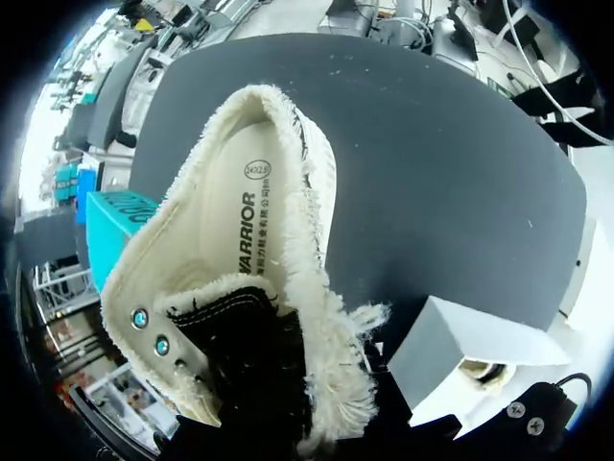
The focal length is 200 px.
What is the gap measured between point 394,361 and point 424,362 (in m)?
0.098

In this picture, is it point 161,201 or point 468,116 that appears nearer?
point 468,116

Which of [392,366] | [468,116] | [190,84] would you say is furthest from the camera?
[190,84]

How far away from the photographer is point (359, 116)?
242mm

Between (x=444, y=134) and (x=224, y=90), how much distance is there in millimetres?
387

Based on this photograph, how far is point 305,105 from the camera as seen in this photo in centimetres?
25.7

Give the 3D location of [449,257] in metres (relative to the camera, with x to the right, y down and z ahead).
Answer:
(0.192, 0.030, 0.238)

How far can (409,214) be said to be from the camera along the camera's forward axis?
0.808 ft

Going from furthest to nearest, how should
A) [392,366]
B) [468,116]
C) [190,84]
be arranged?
1. [190,84]
2. [392,366]
3. [468,116]

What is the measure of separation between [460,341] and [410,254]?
0.139 meters

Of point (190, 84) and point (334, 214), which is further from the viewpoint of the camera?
point (190, 84)

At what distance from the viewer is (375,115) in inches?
9.29

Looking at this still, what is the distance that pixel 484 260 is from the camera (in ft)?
0.729

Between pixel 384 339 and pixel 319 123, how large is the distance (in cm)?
34.1

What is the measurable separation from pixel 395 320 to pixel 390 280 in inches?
2.63

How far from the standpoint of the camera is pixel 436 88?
202 mm

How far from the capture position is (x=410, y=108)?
22.1 cm

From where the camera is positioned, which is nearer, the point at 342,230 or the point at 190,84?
the point at 342,230

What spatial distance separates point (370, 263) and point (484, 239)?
18.1 cm

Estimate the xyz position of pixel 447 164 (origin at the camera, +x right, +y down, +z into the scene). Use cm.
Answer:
(18.4, -9.8, 22.1)

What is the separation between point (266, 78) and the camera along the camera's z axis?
264mm

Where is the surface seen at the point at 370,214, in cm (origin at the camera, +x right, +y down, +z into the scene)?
(7.6, -2.8, 26.0)

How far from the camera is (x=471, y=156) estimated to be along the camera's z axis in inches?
8.17
